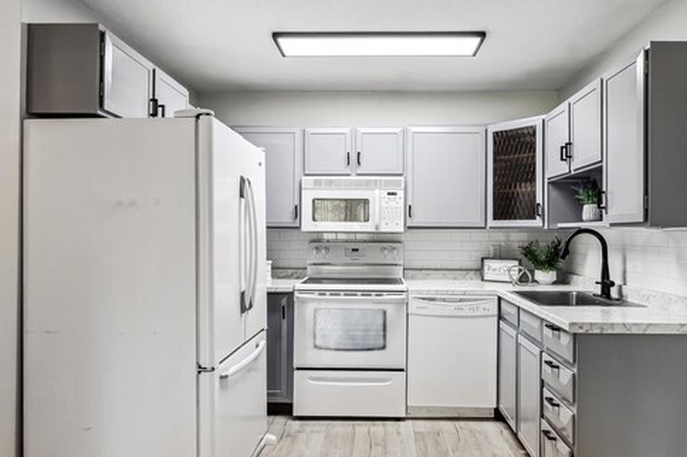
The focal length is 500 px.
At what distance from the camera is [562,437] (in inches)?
86.4

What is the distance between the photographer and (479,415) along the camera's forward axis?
3.43 metres

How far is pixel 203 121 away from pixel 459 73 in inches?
86.2

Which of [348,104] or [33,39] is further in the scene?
[348,104]

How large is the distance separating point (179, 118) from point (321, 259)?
7.07 feet

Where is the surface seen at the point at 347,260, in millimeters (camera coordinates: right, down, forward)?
(34, 266, 4137)

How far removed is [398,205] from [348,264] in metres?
0.68

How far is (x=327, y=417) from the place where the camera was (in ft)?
11.4

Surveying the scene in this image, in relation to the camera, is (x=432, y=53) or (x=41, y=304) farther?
(x=432, y=53)

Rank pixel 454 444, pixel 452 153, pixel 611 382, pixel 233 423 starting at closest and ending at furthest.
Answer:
pixel 611 382 < pixel 233 423 < pixel 454 444 < pixel 452 153

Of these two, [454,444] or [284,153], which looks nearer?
[454,444]

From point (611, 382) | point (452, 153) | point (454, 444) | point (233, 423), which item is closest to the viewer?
point (611, 382)

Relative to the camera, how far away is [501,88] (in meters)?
4.05

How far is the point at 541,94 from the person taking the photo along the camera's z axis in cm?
412

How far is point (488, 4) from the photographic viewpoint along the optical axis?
262 centimetres

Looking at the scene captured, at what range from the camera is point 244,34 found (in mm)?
3074

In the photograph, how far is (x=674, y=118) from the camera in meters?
2.06

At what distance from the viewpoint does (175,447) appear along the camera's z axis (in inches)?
83.4

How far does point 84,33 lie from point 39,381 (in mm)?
1494

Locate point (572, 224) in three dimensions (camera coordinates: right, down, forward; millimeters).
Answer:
(1432, -22, 3058)

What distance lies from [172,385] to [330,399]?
1.57 m

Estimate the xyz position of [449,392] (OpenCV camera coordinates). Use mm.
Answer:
(743, 1150, 3434)

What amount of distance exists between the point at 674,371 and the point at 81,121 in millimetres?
2709
